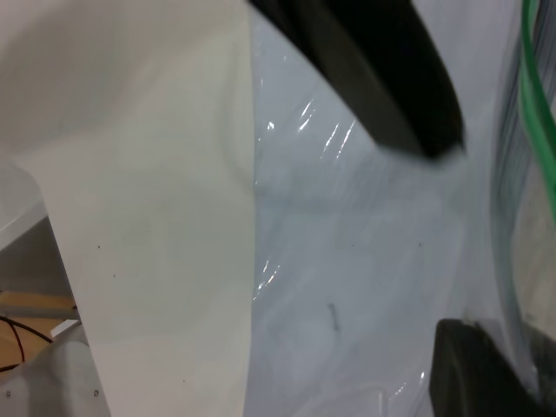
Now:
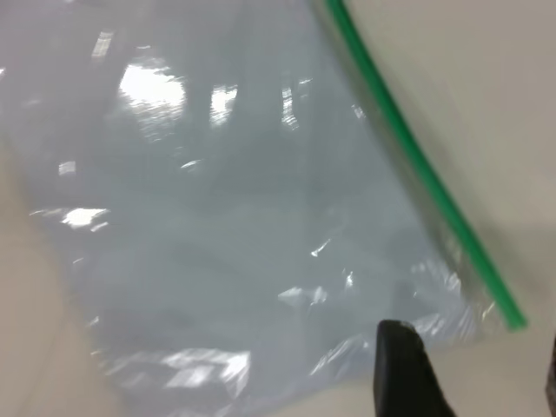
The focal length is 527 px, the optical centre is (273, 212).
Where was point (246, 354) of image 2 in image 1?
out of view
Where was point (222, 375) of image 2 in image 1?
out of view
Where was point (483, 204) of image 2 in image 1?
out of view
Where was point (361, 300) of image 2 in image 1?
out of view
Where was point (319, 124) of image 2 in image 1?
out of view
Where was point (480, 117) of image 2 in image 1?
out of view
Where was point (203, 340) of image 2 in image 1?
out of view
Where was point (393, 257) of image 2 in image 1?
out of view
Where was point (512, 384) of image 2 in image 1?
out of view
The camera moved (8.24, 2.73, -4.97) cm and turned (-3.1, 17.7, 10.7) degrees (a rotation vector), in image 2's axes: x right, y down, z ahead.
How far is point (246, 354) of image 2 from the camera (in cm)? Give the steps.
Match in image 1: out of view, so can't triangulate
Estimated depth ≈ 30.9 cm
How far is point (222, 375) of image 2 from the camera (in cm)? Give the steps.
Match in image 1: out of view, so can't triangulate
Estimated depth ≈ 31.2 cm
